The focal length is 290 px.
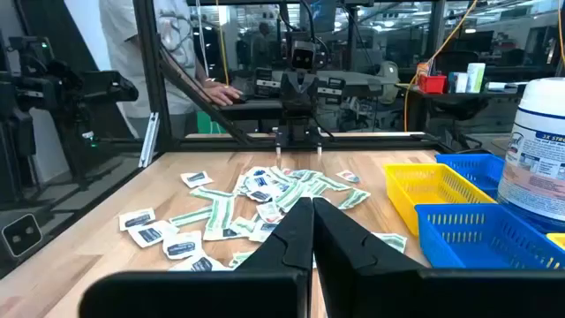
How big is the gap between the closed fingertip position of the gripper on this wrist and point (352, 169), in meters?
0.545

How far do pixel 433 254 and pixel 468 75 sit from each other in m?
2.465

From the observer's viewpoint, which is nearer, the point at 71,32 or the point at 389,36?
the point at 71,32

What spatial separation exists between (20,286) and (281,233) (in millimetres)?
411

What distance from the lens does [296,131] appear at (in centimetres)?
75.4

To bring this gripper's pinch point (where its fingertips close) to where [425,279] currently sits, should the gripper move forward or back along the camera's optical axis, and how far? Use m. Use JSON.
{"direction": "back", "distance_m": 0.075}

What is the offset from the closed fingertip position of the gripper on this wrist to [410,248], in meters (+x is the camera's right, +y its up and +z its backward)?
(0.152, -0.100, -0.267)

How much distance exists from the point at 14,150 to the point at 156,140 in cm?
32.9

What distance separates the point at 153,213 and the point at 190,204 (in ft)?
0.198

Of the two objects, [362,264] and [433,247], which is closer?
[362,264]

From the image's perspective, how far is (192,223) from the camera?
43.6 cm

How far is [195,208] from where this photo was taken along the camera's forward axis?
48.0cm

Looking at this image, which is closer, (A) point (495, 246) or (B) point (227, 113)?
(A) point (495, 246)

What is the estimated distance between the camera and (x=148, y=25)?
25.74 inches

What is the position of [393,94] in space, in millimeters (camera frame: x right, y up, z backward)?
(1130, 696, -3059)

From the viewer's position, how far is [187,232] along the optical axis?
0.416m

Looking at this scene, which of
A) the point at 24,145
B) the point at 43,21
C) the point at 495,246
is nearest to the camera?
the point at 495,246

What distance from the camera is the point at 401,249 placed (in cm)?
36.9

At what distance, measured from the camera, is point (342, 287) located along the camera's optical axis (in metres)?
0.066

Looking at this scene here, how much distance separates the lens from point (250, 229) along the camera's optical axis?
41.8cm

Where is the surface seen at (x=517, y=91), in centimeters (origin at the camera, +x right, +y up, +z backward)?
(191.6, 56.2, -235.7)

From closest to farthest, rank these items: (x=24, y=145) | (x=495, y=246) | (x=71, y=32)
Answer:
(x=495, y=246) < (x=24, y=145) < (x=71, y=32)

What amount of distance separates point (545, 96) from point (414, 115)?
276.3cm

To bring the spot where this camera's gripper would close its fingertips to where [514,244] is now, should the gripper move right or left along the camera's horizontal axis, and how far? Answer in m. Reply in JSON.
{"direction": "right", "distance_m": 0.257}

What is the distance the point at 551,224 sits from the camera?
0.317 metres

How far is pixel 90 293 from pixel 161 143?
786 millimetres

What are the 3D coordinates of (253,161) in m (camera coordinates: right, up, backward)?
(-0.083, -0.006, -0.692)
